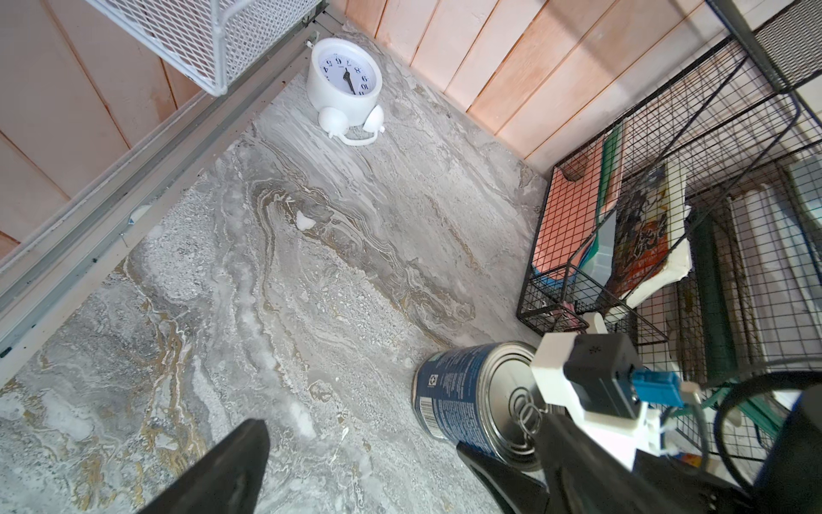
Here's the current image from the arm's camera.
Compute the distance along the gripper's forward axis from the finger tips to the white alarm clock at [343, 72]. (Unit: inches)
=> 13.9in.
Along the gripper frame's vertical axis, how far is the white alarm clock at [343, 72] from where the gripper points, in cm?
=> 12.4cm up.
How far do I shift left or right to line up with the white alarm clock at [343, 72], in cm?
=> 7.3cm to the left.
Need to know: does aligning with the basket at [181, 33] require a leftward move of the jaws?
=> Yes.
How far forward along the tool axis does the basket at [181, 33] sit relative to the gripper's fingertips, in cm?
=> 15.2cm.
